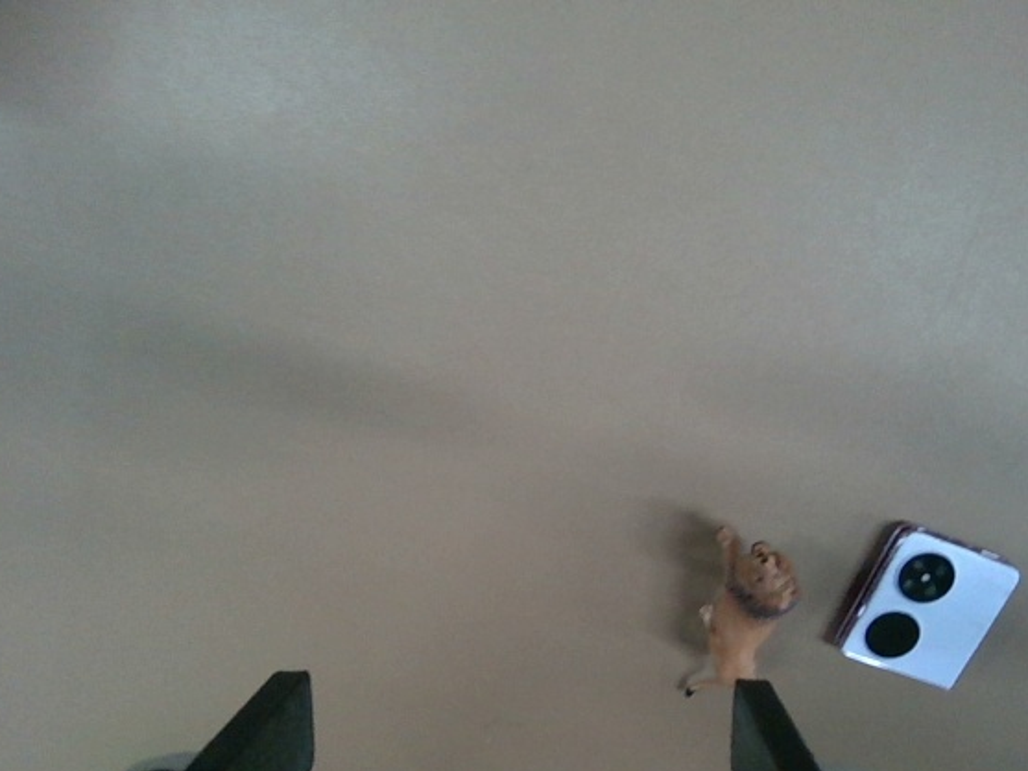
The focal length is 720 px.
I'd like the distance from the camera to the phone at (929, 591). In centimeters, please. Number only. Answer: 40.0
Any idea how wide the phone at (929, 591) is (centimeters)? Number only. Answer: 7.8
